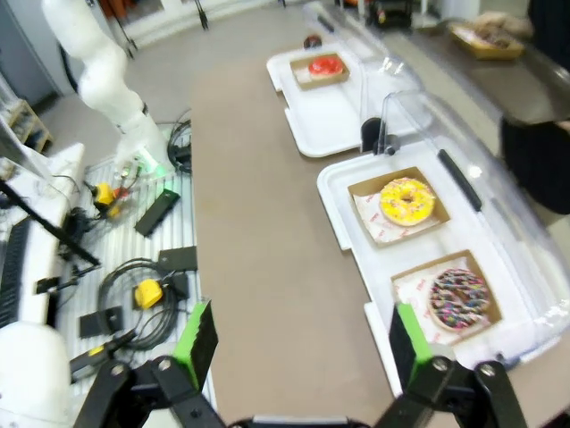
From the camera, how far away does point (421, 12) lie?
2703mm

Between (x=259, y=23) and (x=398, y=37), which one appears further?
(x=259, y=23)

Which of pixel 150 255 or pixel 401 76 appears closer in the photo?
pixel 401 76

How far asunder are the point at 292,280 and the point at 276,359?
13.3cm

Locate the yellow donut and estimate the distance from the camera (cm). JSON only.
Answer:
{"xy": [407, 201], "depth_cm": 52.8}

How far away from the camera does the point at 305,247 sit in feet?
1.815

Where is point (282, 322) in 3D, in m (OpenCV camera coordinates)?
(-0.004, 0.168, 0.486)

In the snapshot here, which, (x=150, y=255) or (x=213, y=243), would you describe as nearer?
(x=213, y=243)

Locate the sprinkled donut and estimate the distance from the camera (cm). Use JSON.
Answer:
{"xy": [461, 298], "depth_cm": 40.7}

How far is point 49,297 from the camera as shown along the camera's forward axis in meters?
0.724

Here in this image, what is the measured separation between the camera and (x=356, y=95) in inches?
29.79

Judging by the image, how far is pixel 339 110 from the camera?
2.418ft

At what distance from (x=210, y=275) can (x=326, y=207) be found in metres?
0.237

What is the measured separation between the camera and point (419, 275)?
471 mm

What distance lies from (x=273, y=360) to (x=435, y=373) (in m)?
0.412

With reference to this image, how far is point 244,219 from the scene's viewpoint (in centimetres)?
61.4

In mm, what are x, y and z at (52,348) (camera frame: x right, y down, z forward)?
(-287, 164, 300)

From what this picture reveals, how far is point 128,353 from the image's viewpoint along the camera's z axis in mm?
628

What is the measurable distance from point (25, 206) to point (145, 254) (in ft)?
1.189
